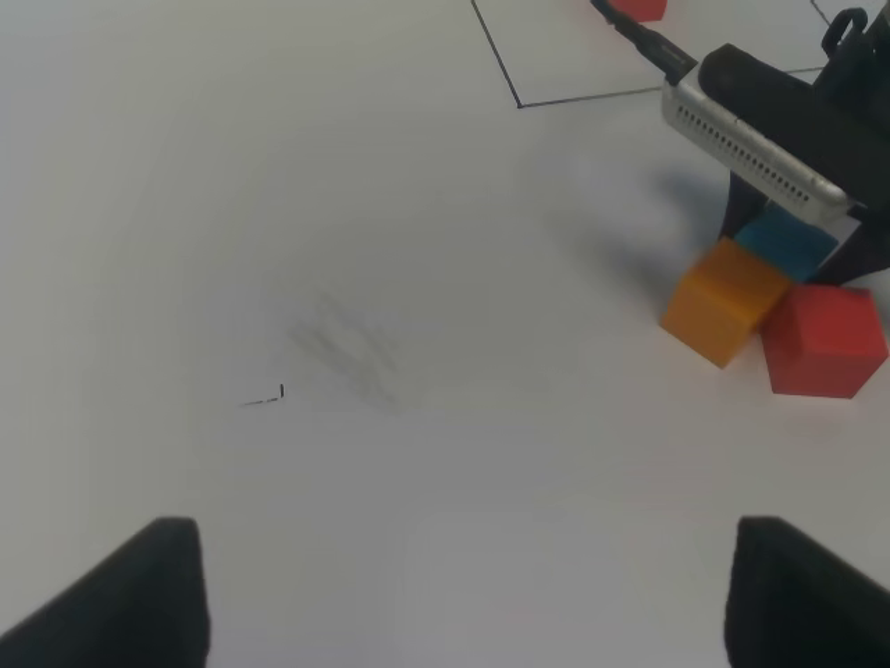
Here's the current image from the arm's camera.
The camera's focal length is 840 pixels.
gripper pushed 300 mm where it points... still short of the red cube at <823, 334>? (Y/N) N
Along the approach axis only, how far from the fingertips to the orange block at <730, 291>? 259 mm
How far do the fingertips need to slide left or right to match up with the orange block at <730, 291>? 124 mm to the right
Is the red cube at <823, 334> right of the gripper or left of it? right
